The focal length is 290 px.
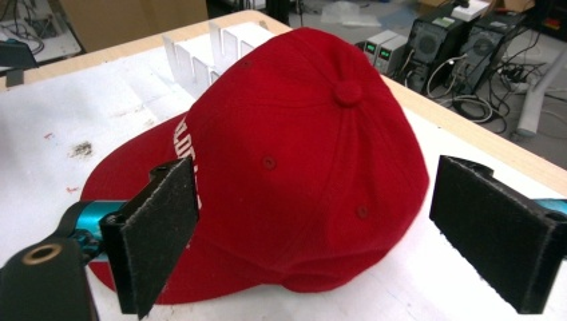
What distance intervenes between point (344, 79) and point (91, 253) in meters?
0.16

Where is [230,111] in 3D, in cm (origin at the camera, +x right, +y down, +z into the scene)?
(-2.9, -2.7, 16.0)

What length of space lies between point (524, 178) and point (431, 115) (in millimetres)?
138

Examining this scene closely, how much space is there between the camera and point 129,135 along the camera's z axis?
32.5cm

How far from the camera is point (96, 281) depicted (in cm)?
21.5

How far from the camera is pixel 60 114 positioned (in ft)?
1.15

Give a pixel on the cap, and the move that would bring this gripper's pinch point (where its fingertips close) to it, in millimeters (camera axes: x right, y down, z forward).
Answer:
(294, 154), offset (-3, -10, 42)

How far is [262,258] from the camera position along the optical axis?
163mm

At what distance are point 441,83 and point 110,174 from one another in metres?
1.71

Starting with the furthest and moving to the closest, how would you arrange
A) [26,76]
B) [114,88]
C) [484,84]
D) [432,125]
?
1. [484,84]
2. [26,76]
3. [114,88]
4. [432,125]

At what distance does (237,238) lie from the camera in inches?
6.51

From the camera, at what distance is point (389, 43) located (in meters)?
1.62

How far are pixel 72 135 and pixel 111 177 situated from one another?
14.7 centimetres

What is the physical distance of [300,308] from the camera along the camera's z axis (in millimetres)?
206

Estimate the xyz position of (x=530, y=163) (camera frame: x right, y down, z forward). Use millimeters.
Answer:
(290, 4, 338)

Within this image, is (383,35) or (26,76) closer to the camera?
(26,76)

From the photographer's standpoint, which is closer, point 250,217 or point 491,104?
point 250,217

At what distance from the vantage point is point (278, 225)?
0.15m
